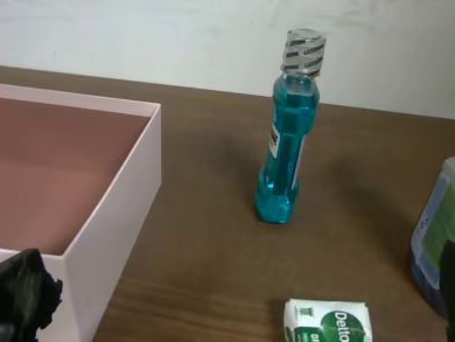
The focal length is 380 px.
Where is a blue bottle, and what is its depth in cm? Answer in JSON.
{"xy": [294, 90], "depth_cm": 29.9}
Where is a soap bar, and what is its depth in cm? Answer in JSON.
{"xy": [317, 320], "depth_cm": 24.1}
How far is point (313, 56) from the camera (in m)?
0.291
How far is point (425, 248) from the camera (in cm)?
30.2
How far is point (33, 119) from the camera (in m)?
0.378
